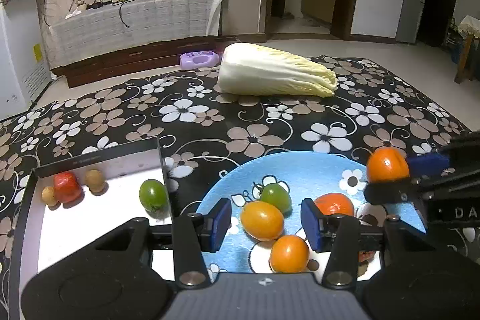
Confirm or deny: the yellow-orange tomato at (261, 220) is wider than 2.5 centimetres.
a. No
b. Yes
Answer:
b.
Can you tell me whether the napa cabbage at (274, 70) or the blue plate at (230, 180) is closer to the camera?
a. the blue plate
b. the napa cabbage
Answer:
a.
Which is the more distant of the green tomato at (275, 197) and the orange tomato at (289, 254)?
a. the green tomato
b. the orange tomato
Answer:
a.
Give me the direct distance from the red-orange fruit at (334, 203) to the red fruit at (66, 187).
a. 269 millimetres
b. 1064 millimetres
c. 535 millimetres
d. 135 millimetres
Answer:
a.
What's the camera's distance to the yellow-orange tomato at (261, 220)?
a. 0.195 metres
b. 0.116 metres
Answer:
a.
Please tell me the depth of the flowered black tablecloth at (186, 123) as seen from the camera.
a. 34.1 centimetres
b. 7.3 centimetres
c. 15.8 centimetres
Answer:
a.
